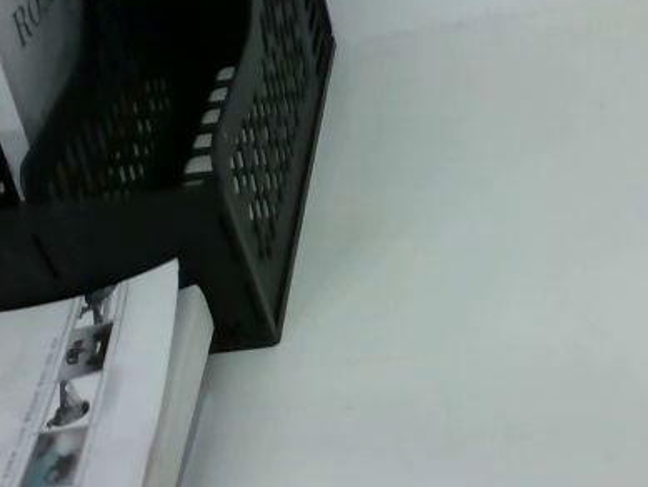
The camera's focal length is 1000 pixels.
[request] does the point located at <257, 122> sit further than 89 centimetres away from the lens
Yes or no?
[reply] No
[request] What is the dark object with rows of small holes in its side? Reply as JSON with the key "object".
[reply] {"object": "black plastic basket or file holder"}
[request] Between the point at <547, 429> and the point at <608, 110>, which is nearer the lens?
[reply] The point at <547, 429>
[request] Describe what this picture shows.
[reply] A black plastic holder with perforated sides sits on a plain white surface, with a thick printed book or stack of paper at the lower left.
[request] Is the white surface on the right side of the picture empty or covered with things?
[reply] Empty
